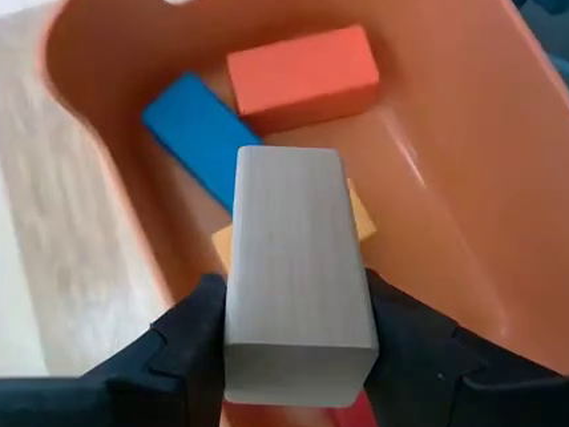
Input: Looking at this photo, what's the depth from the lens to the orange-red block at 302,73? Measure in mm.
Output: ~184 millimetres.
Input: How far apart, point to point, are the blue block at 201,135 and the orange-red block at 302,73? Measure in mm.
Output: ~50 millimetres.
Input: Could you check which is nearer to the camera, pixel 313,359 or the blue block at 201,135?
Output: Pixel 313,359.
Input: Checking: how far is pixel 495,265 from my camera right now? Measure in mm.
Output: ~192 millimetres.
